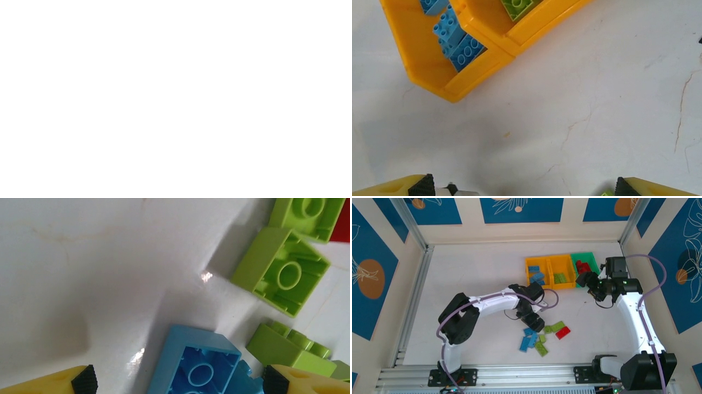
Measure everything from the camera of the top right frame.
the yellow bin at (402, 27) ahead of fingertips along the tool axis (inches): 11.2
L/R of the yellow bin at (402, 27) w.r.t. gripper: left
